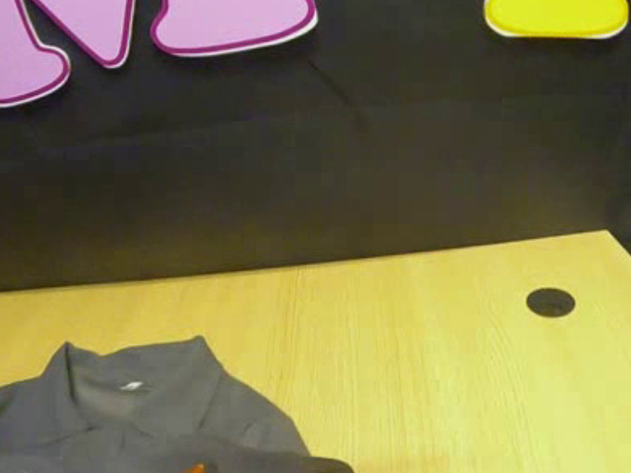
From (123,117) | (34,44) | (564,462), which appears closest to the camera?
(564,462)

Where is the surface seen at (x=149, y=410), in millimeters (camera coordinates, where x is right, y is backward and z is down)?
(-155, -453, 191)

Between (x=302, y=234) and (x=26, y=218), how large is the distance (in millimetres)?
343

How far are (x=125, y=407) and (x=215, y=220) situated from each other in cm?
25.8

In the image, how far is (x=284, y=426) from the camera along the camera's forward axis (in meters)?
0.406

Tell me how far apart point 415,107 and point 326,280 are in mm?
251

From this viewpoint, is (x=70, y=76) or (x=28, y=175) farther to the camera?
(x=28, y=175)

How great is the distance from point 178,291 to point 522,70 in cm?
49.7

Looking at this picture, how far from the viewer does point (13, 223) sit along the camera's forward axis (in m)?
0.575

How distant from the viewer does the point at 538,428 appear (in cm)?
36.3

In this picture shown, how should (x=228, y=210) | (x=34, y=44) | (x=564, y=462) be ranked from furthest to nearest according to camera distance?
(x=228, y=210) > (x=34, y=44) > (x=564, y=462)

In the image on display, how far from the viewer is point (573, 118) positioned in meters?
0.495

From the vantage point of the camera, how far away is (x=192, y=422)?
1.420 ft

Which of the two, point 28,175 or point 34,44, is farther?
point 28,175

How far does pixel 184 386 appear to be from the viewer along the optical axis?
0.479 metres

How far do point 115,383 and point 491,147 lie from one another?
48.7cm

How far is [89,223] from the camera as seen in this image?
22.90 inches

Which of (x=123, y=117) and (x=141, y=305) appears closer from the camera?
(x=123, y=117)

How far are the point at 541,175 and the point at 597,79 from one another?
142 millimetres

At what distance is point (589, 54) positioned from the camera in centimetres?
43.9

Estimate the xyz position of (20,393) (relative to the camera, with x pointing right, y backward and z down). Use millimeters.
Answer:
(-317, -475, 197)

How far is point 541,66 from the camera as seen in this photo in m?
0.453

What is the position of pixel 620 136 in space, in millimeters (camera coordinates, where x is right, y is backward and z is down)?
(354, -508, -128)
